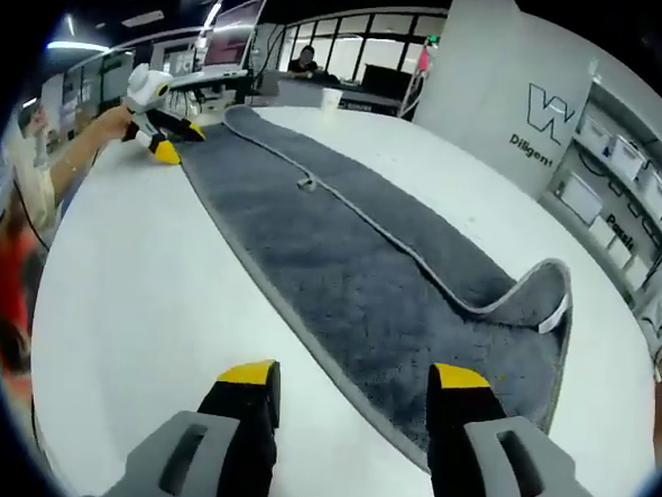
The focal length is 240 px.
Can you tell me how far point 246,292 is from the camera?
0.561ft

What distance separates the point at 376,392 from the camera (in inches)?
4.90

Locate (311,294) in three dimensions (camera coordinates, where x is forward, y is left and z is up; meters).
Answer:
(0.169, 0.014, -0.033)

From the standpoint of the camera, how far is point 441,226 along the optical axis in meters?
0.276

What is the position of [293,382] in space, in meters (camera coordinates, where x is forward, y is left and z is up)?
(0.128, 0.024, -0.081)

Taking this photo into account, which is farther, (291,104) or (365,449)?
(291,104)

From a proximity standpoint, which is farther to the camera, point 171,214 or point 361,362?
point 171,214

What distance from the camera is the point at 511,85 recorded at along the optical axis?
144.2 cm

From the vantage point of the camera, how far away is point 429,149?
2.019 ft

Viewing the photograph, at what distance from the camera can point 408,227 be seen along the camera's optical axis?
0.259 metres

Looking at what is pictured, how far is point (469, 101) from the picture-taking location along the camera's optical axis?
1.854 metres

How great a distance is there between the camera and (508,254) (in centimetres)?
28.5

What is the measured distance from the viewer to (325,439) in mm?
103

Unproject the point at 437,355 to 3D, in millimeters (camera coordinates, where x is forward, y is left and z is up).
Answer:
(147, -75, -76)

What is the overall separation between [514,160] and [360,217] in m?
2.501

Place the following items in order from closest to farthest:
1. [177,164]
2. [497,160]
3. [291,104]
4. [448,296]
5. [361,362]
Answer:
[361,362] → [448,296] → [177,164] → [497,160] → [291,104]

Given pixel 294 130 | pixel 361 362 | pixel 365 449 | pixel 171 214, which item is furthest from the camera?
pixel 294 130

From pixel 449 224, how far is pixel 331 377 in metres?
0.243

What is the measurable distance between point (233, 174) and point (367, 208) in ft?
0.598

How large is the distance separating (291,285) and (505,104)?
271.6 centimetres

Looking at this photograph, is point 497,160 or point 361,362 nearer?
point 361,362

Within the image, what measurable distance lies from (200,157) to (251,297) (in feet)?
0.914

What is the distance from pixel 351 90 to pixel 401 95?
2.672 ft
